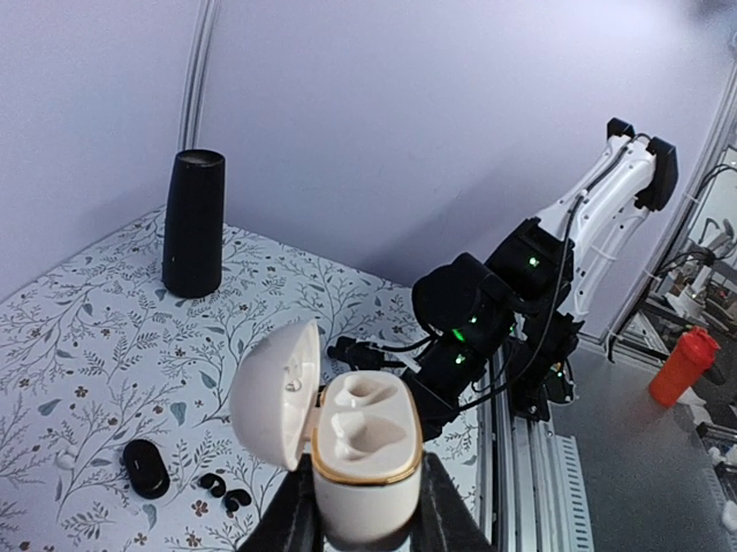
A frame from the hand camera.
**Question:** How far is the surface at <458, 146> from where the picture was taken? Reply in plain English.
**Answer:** It's roughly 675 mm from the lens.

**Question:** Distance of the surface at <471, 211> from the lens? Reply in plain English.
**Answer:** Estimated at 724 mm.

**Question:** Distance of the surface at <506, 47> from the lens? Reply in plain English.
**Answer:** The camera is 576 mm from the surface at <506, 47>.

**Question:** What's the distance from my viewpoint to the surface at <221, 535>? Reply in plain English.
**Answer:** It's about 289 mm away.

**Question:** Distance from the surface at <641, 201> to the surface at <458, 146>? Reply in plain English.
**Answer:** About 346 mm.

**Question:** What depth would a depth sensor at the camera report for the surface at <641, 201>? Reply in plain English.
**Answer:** Approximately 419 mm.

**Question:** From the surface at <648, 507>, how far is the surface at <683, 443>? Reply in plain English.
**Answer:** ~233 mm

